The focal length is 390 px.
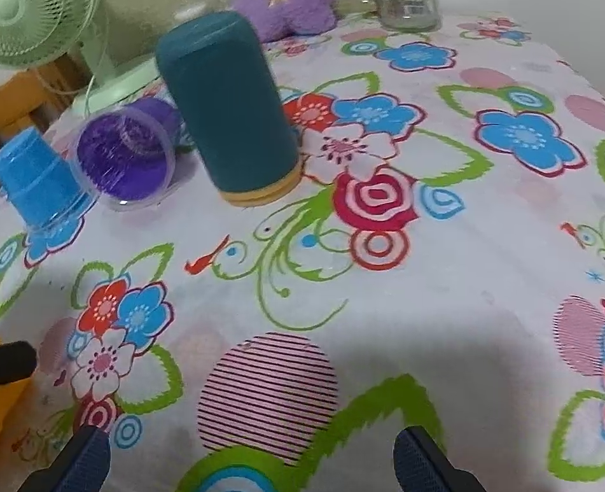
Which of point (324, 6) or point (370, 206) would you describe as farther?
point (324, 6)

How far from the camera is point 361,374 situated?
146 millimetres

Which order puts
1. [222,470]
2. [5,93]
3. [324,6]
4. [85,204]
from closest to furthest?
[222,470] < [85,204] < [324,6] < [5,93]

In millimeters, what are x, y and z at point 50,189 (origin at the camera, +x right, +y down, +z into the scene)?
(-202, -56, 273)

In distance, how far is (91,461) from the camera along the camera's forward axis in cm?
8.2

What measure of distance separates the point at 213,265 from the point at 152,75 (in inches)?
17.17

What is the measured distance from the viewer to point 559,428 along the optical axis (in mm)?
112

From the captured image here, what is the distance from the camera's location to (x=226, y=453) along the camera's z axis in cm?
13.3

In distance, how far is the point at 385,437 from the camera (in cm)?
12.7

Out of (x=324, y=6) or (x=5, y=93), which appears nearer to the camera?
(x=324, y=6)

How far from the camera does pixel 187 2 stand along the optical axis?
529mm

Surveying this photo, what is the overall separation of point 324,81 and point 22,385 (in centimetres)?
33.8

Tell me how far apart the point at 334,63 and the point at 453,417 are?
35.1 centimetres

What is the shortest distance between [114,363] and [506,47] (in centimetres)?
47.2

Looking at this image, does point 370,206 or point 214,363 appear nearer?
point 214,363

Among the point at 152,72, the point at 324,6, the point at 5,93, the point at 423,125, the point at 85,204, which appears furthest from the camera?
the point at 5,93

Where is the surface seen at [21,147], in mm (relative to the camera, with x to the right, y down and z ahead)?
(-215, -91, 247)

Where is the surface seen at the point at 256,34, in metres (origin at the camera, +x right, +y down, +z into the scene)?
(-0.020, -0.112, 0.182)

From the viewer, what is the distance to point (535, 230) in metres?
0.178

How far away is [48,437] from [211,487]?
0.099 metres

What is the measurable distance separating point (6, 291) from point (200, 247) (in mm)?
181

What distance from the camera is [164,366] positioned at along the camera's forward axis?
16.7 cm

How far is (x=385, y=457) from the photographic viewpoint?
122 millimetres
